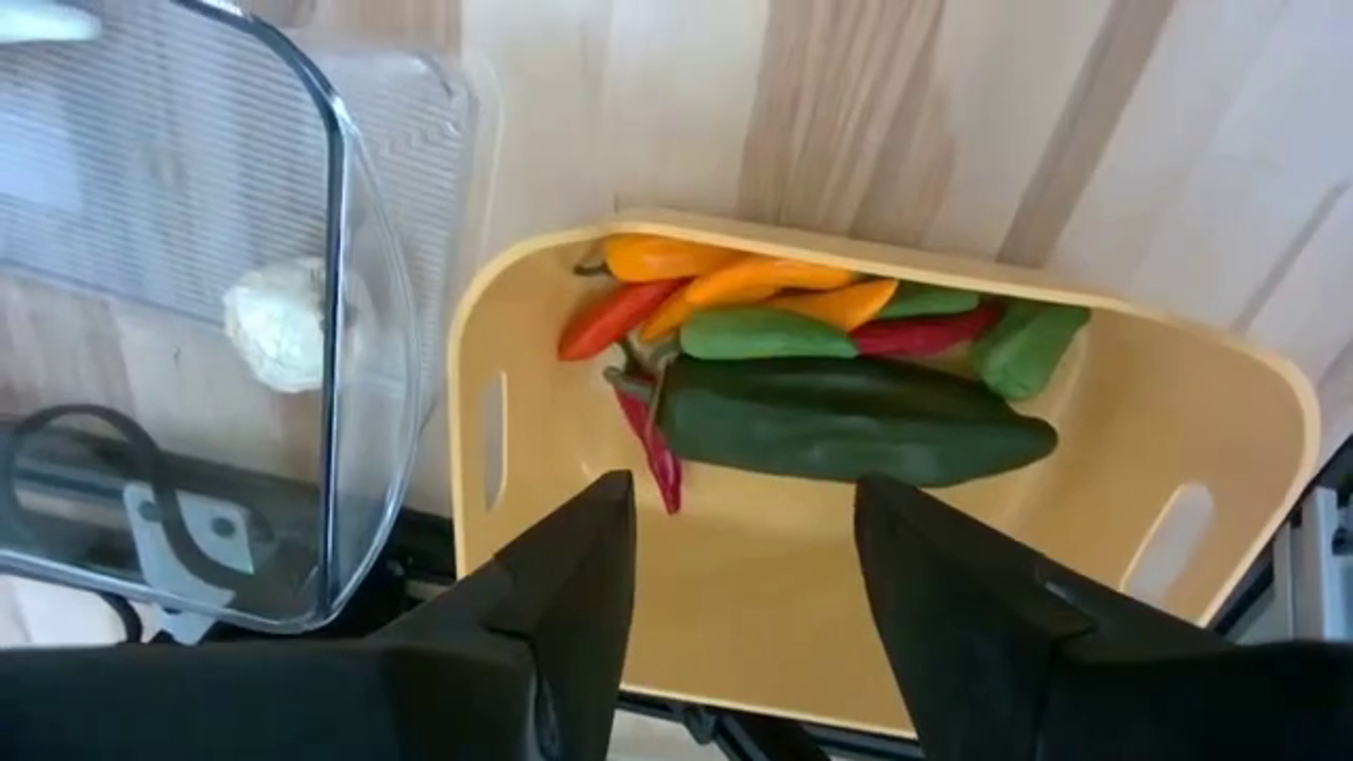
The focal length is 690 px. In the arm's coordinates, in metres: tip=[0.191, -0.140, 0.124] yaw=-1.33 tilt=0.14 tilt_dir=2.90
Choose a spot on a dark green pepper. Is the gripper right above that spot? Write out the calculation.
Dark green pepper: at (810, 419)
Where the gripper would land: (741, 286)
Error right in the picture ≈ 0.023 m
Error up in the picture ≈ -0.041 m
Picture right, in the arm's axes = (cos(yaw), sin(yaw)) = (cos(-1.33), sin(-1.33)) = (0.238, -0.971)
Picture up, in the arm's axes = (-sin(yaw), cos(yaw)) = (0.971, 0.238)
Move = error right * picture right + error up * picture up = 0.023 * (0.238, -0.971) + (-0.041) * (0.971, 0.238) = (-0.034, -0.032) m
Target = tip + move = (0.191, -0.140) + (-0.034, -0.032) = (0.157, -0.172) m
Distance to move = sqrt((-0.034)^2 + (-0.032)^2) = 0.047 m
Lined up (within 0.02 m)? 0.047 >= 0.02, so no
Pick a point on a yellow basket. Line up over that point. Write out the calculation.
Yellow basket: at (1168, 483)
Where the gripper would land: (741, 286)
Error right in the picture ≈ 0.123 m
Error up in the picture ≈ -0.047 m
Picture right, in the arm's axes = (cos(yaw), sin(yaw)) = (cos(-1.33), sin(-1.33)) = (0.238, -0.971)
Picture up, in the arm's axes = (-sin(yaw), cos(yaw)) = (0.971, 0.238)
Move = error right * picture right + error up * picture up = 0.123 * (0.238, -0.971) + (-0.047) * (0.971, 0.238) = (-0.016, -0.131) m
Target = tip + move = (0.191, -0.140) + (-0.016, -0.131) = (0.175, -0.271) m
Distance to move = sqrt((-0.016)^2 + (-0.131)^2) = 0.132 m
Already lined up (within 0.02 m)? 0.132 >= 0.02, so no
